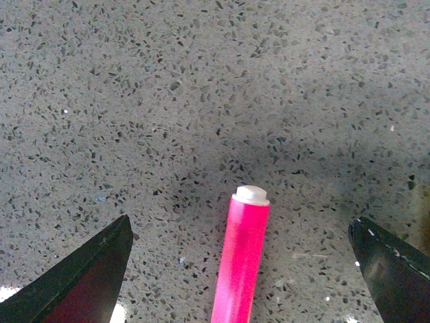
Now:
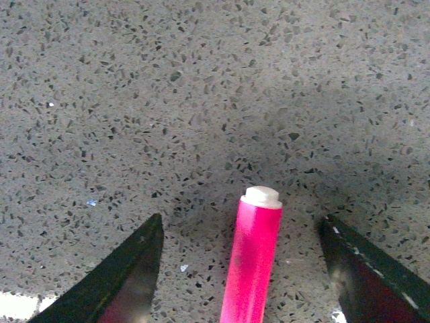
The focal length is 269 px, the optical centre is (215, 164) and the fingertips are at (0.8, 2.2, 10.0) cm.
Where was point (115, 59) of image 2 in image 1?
[122, 71]
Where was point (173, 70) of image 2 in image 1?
[173, 80]
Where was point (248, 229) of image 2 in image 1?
[237, 224]
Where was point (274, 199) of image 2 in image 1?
[261, 197]
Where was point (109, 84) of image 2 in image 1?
[116, 93]
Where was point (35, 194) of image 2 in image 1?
[51, 191]
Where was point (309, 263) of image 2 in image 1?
[296, 257]
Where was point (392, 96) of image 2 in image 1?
[373, 103]
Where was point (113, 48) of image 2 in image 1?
[120, 61]
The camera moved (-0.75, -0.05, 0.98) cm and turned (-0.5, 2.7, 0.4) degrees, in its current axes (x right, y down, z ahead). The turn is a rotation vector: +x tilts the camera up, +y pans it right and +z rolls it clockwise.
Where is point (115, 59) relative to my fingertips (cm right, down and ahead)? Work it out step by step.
In image 1: (122, 71)
Lens distortion: small
Without the rotation = (122, 71) rotated by (0.5, -2.7, -0.4) degrees = (107, 67)
Parallax in x = 107 - 115 = -8 px, too small to triangulate
Depth: about 10.7 cm
Right of the camera = (x - centre x) * depth / focal length = (115 - 215) * 10.7 / 269 = -4.0 cm
Down from the camera = (y - centre y) * depth / focal length = (59 - 164) * 10.7 / 269 = -4.2 cm
From the fingertips = (right, down, depth) - fingertips = (-4.0, -4.2, 10.7) - (0.8, 2.2, 10.0) = (-4.8, -6.4, 0.7) cm
Between the fingers? no
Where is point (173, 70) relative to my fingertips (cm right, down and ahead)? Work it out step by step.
In image 1: (173, 80)
Lens distortion: small
Without the rotation = (173, 80) rotated by (0.5, -2.7, -0.4) degrees = (159, 77)
Parallax in x = 159 - 173 = -14 px
Pixels from centre = 159 - 215 = -56 px
Depth = (focal length * move right - pixels from centre * move ahead) / parallax = (269 * (-0.75) - (-56) * 0.98) / (-14) = (-201.75 - (-54.88)) / (-14) = -146.87 / (-14) = 10.5 cm
Right of the camera = (x - centre x) * depth / focal length = (173 - 215) * 10.5 / 269 = -1.6 cm
Down from the camera = (y - centre y) * depth / focal length = (70 - 164) * 10.5 / 269 = -3.7 cm
From the fingertips = (right, down, depth) - fingertips = (-1.6, -3.7, 10.5) - (0.8, 2.2, 10.0) = (-2.4, -5.9, 0.5) cm
Between the fingers? no
